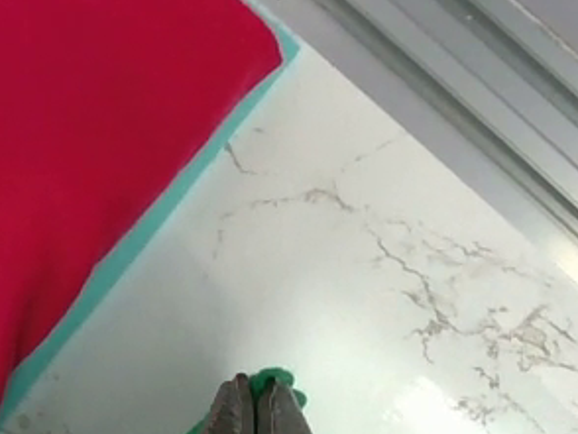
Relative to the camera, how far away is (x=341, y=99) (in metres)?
0.250

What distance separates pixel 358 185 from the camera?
0.247 metres

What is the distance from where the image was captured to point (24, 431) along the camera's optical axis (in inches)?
9.54

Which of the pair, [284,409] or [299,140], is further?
[299,140]

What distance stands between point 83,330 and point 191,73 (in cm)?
9.0

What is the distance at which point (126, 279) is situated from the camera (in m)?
0.246

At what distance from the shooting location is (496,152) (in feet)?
0.857

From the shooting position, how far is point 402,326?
24.2 centimetres

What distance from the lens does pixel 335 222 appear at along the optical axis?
0.246m

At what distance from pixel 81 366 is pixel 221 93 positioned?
9.8 cm

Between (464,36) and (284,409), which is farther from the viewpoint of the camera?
(464,36)

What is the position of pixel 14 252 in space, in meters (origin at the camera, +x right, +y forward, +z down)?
(-0.076, 0.212, 0.010)

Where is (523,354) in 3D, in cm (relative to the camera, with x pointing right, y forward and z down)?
(7.3, 23.9, 4.3)

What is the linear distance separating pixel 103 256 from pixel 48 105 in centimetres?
4.5

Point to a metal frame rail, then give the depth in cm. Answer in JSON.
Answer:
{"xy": [527, 158], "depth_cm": 26.0}

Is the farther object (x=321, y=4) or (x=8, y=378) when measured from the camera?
(x=321, y=4)

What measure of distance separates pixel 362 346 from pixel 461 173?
6.7cm

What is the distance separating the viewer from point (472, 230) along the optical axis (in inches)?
9.60
